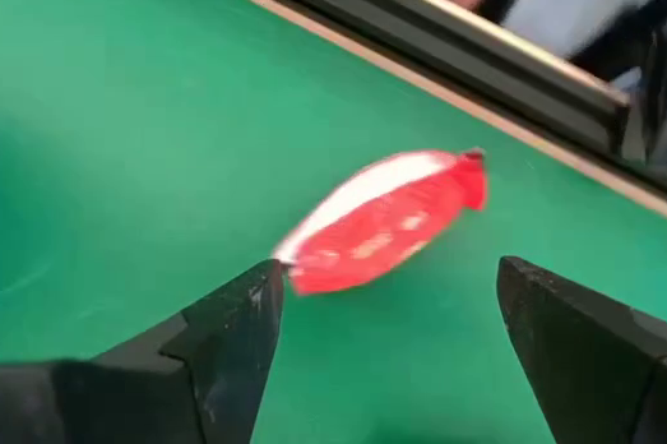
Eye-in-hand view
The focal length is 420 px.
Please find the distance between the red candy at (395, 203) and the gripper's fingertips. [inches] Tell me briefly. Estimated at 2.2 in.
